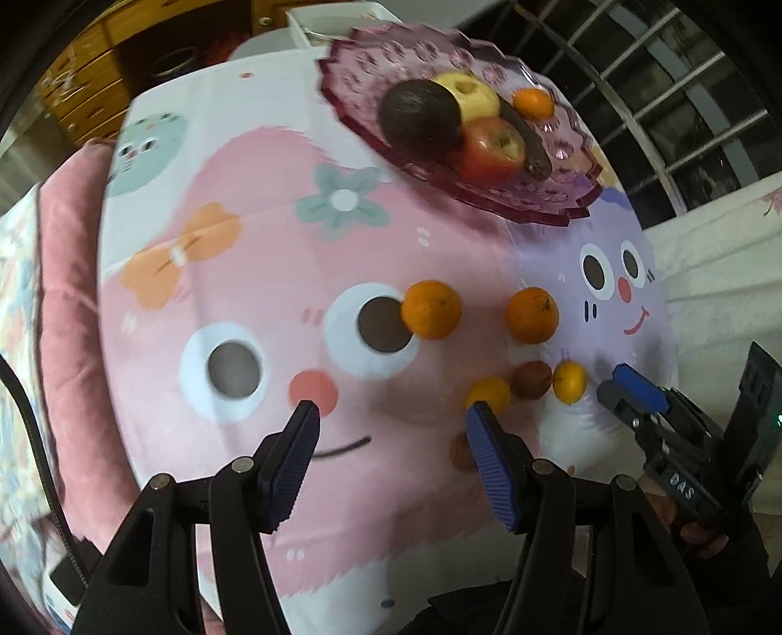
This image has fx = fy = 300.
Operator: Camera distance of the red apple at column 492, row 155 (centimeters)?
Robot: The red apple at column 492, row 155 sits about 18.8 centimeters away.
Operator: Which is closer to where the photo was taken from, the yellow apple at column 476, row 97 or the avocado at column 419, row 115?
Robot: The avocado is in front.
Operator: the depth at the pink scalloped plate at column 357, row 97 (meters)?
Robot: It's about 0.195 meters away.
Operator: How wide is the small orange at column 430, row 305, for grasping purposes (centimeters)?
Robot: About 3.9 centimeters across.
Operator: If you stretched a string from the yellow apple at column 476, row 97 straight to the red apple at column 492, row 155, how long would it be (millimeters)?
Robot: Roughly 74 millimeters.
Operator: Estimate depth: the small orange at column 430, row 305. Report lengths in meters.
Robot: It's about 0.187 meters away.
